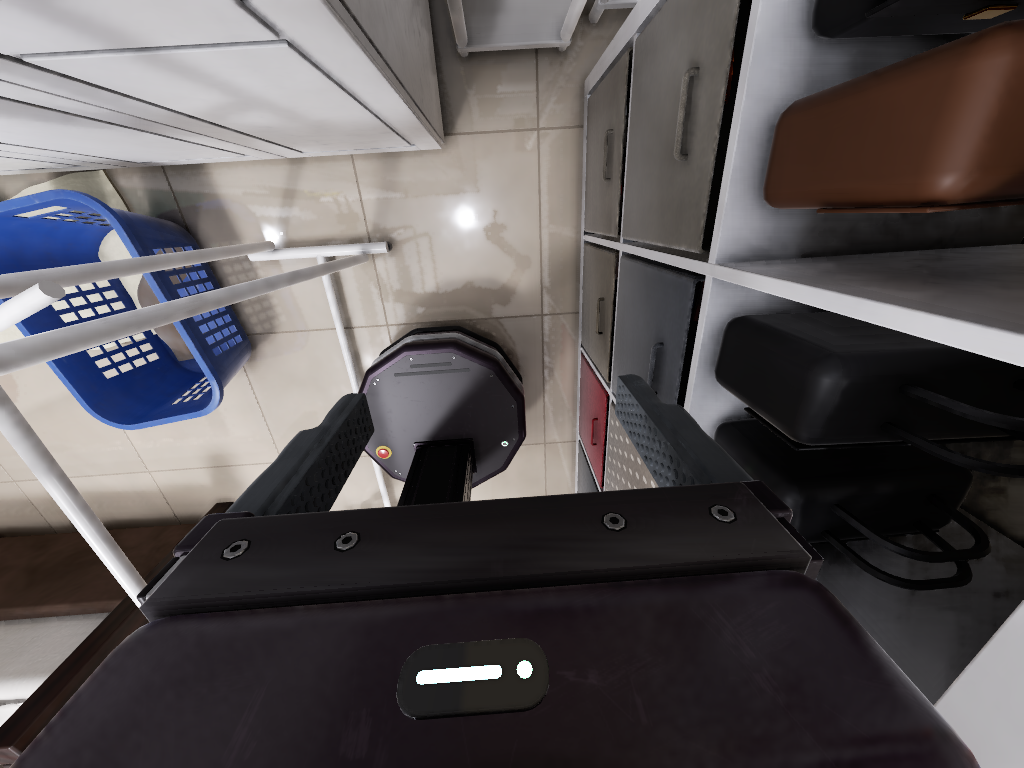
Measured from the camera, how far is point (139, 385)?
111.4cm

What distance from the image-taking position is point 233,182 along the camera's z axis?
1.016 m

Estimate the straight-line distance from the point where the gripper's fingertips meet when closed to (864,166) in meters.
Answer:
0.358

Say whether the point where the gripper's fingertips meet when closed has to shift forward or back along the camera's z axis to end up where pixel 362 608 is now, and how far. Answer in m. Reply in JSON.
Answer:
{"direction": "back", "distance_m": 0.108}

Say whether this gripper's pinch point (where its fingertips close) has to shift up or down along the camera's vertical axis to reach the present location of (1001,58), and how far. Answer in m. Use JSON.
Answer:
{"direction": "up", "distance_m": 0.198}

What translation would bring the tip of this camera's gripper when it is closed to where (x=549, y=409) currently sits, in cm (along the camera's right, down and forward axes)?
(15.1, 8.8, 120.8)

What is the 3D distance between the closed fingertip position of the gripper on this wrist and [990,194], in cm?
36.8

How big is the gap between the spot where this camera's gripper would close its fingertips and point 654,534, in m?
0.106

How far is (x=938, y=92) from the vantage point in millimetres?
233

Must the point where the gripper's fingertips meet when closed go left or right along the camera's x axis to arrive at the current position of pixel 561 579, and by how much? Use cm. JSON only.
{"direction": "right", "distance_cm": 1.6}

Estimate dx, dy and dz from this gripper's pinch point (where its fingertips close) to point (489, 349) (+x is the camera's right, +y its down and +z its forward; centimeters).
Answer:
(-5.9, -11.1, 91.0)

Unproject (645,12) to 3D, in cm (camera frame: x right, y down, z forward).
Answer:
(21.1, -58.8, 57.1)

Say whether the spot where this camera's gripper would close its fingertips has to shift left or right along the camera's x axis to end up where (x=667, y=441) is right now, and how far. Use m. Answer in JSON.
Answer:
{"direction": "right", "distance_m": 0.057}

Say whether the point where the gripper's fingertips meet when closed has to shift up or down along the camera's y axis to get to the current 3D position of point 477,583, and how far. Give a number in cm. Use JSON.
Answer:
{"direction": "down", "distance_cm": 2.4}

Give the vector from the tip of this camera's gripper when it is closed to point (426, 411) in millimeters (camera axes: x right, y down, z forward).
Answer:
(-242, 72, 895)

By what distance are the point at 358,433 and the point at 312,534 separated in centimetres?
8.1

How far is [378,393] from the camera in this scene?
1027 mm

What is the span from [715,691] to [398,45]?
2.472ft

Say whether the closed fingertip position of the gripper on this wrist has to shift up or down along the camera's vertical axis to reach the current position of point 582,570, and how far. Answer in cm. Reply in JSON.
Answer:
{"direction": "down", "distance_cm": 2.2}

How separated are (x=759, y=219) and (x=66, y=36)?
2.296ft
